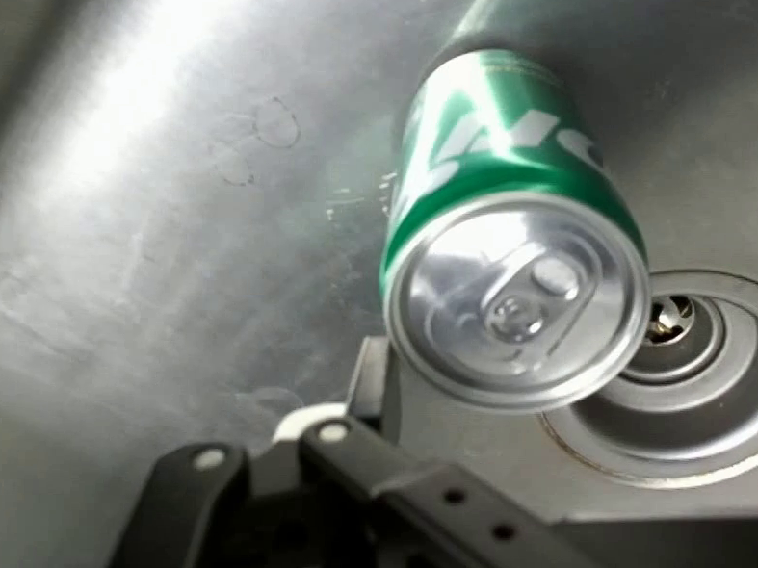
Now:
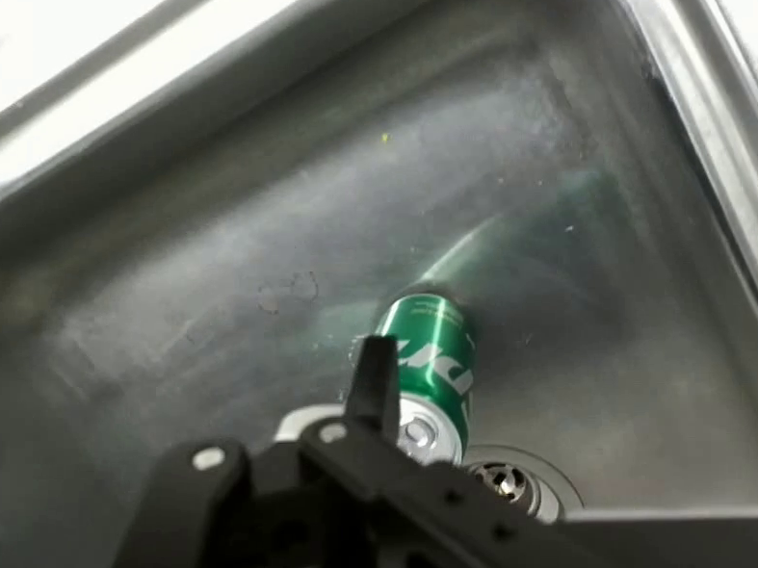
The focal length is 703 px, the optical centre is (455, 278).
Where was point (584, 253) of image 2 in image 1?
out of view
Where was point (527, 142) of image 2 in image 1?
out of view
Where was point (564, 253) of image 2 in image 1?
out of view
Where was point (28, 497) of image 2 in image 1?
[7, 547]
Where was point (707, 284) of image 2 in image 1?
out of view
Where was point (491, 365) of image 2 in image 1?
[612, 154]
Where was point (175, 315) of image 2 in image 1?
[113, 231]
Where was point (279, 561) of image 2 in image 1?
on the gripper
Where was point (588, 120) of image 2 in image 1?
out of view
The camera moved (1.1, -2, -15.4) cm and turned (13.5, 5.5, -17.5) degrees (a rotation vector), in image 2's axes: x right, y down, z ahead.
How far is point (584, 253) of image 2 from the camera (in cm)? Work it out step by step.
Match in image 1: out of view, so can't triangulate
Estimated depth ≈ 37.0 cm
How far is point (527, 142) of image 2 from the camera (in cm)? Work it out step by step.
Match in image 1: out of view, so can't triangulate
Estimated depth ≈ 35.5 cm
